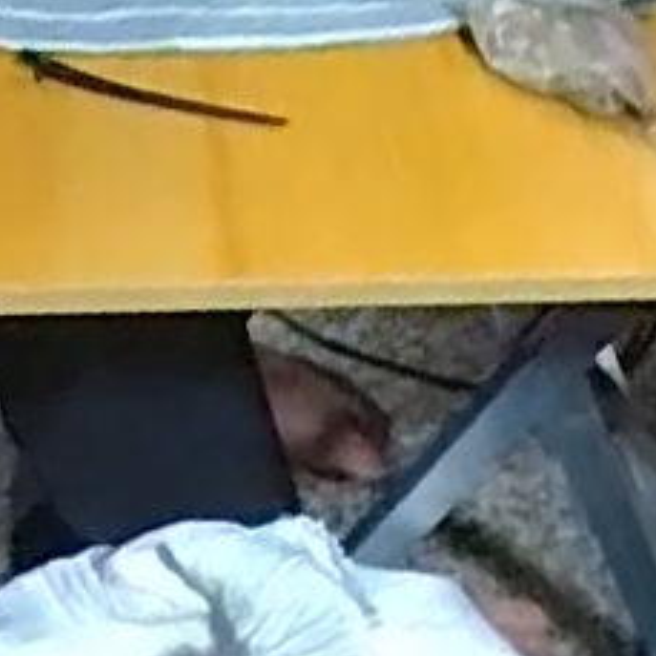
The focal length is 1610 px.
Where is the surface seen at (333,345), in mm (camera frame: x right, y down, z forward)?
(4, 14, 1313)

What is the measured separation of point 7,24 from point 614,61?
23.7 centimetres

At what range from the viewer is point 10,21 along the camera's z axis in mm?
629

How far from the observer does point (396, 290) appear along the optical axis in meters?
0.56

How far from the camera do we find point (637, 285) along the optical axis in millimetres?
560

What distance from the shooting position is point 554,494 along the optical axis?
4.069ft

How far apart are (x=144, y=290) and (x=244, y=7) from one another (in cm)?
18.0

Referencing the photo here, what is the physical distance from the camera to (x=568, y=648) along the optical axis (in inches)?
43.05

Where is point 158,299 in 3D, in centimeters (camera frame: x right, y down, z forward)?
(-5.6, -1.0, 53.3)

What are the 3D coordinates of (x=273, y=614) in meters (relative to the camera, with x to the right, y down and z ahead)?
(-0.026, 0.135, 0.760)

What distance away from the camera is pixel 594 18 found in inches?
25.83

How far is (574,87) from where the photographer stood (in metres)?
0.63

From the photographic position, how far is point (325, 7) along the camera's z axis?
665 millimetres

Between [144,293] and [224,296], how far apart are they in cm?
2.7

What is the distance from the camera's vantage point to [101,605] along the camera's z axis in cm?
80.5

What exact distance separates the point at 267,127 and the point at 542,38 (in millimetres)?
122
